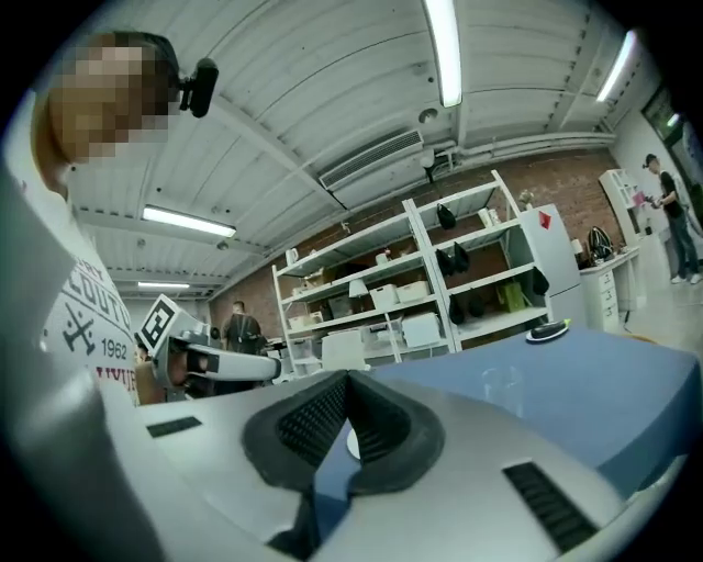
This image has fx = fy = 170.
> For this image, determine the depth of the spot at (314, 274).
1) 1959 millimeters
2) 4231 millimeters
1
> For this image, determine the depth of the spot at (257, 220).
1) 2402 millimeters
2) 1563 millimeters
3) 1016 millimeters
1
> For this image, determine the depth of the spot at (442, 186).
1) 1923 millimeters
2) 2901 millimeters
1
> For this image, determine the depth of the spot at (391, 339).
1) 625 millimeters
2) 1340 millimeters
2
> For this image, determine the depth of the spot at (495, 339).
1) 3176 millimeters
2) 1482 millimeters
2
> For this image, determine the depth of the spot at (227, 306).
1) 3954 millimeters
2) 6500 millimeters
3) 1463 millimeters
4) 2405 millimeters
1
